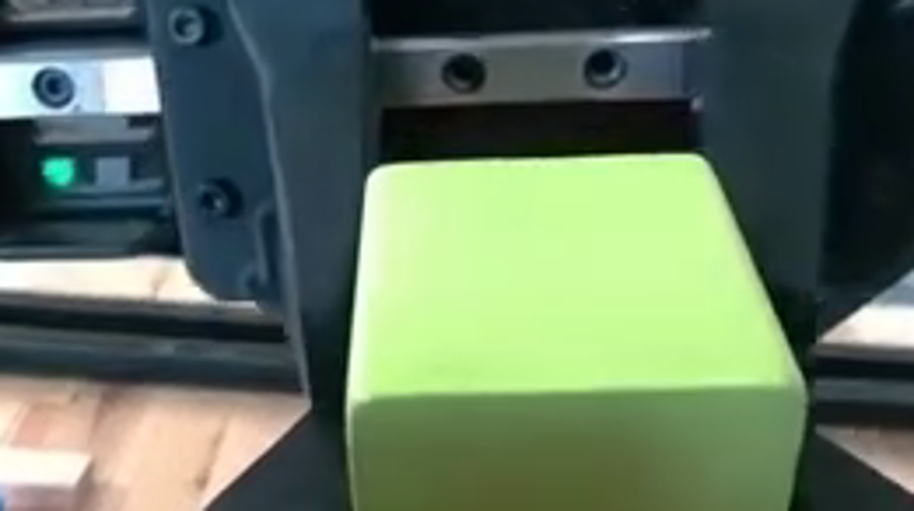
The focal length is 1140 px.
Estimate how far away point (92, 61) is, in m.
0.166
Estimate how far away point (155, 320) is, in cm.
68.8
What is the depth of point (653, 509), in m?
0.076
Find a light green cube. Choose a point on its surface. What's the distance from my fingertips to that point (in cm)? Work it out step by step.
Where the fingertips would meet: at (536, 453), depth: about 11.0 cm
Light green cube: at (572, 418), depth: about 7.1 cm
Forward = object depth - fingertip depth = 7.1 - 11.0 = -3.9 cm
Right of the fingertips: about -0.1 cm
Down from the fingertips: about -0.9 cm
Straight-line distance = sqrt(forward^2 + right^2 + down^2) = sqrt((-3.9)^2 + (-0.1)^2 + (-0.9)^2) = 4.0 cm
